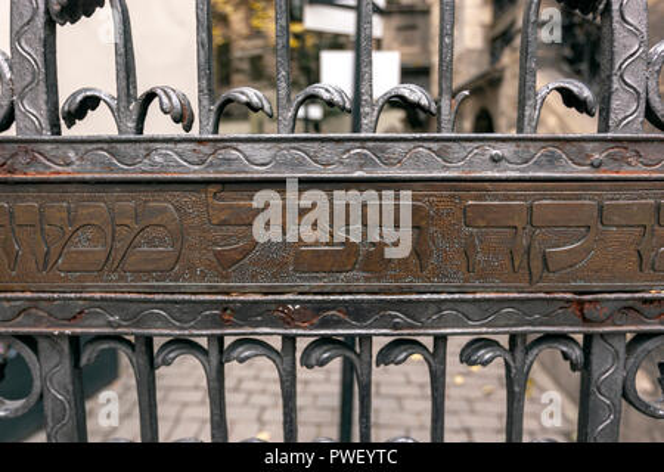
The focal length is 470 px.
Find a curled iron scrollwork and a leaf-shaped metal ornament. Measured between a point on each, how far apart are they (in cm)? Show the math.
Curled iron scrollwork: at (520, 368), depth ~ 49.3 cm
Leaf-shaped metal ornament: at (405, 98), depth ~ 46.0 cm
Gap across the image ~ 30.4 cm
Depth gap = 49.3 - 46.0 = 3.3 cm
Straight-line distance = sqrt(gap across the image**2 + depth gap**2) = sqrt(30.4**2 + 3.3**2) = 30.6 cm
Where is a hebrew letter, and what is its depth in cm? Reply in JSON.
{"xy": [232, 219], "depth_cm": 48.3}
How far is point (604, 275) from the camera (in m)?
0.485
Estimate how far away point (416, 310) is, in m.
0.488
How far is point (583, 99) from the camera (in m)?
0.458
